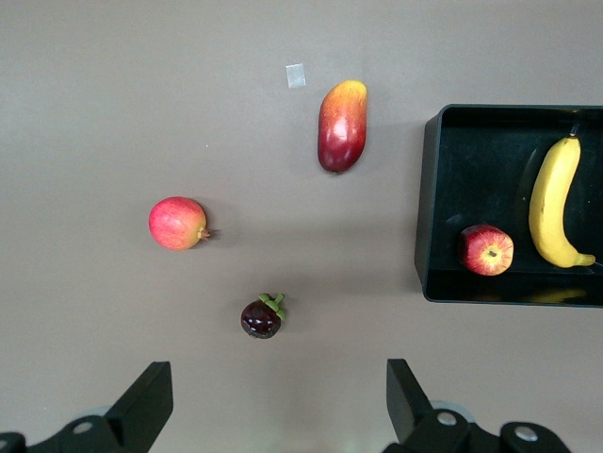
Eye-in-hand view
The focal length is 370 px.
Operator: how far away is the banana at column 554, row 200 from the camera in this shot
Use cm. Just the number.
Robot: 49
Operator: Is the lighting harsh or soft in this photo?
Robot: Soft, with faint shadows
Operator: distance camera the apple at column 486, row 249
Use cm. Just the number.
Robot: 48
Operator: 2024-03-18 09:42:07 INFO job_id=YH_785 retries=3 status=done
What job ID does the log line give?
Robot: YH_785
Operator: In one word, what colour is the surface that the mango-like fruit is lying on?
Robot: Grey
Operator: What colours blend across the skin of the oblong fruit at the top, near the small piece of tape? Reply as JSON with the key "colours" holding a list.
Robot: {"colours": ["yellow", "red"]}
